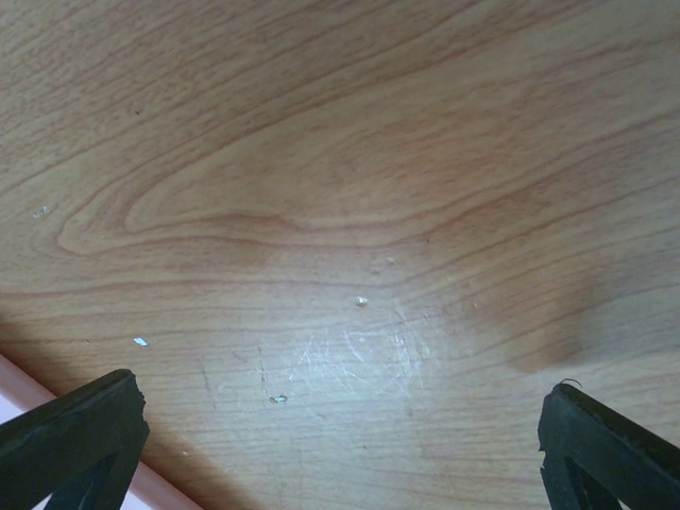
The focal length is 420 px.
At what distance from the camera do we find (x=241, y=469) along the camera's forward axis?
5.64 inches

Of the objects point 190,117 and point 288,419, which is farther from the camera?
point 288,419

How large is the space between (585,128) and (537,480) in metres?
0.097

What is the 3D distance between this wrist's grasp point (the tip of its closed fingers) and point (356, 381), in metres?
0.024

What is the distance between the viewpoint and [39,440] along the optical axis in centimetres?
6.7

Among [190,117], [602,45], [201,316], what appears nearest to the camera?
[602,45]

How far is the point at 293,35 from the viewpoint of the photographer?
3.50 inches

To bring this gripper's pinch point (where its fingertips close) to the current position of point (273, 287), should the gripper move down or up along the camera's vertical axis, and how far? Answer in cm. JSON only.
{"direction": "up", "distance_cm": 2.5}

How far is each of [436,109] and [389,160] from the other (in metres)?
0.015

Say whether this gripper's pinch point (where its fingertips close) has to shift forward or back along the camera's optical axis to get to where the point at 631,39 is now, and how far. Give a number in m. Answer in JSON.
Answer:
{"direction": "back", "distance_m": 0.019}

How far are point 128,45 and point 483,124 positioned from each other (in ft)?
0.276

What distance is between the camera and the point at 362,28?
8.5cm

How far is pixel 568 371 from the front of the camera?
10.4cm

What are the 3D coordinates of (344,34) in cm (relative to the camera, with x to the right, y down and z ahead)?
(0.1, -4.6, 8.7)

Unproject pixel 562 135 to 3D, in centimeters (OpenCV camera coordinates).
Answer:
(4.6, -2.4, 8.5)

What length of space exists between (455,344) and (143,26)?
108 mm

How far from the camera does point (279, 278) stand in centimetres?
11.2

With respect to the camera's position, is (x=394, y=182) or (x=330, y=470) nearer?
(x=394, y=182)

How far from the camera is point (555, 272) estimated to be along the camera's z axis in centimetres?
9.5

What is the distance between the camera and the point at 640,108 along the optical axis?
3.16 inches

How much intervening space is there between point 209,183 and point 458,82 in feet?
0.209

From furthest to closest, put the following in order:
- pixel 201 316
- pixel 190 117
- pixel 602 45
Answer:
pixel 201 316
pixel 190 117
pixel 602 45

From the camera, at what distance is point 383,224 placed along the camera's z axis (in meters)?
0.100

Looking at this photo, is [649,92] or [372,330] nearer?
[649,92]

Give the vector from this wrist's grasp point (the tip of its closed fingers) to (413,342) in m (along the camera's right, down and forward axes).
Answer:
(0.018, -0.010, 0.015)

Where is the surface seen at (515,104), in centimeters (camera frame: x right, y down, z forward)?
(3.6, -3.1, 8.5)
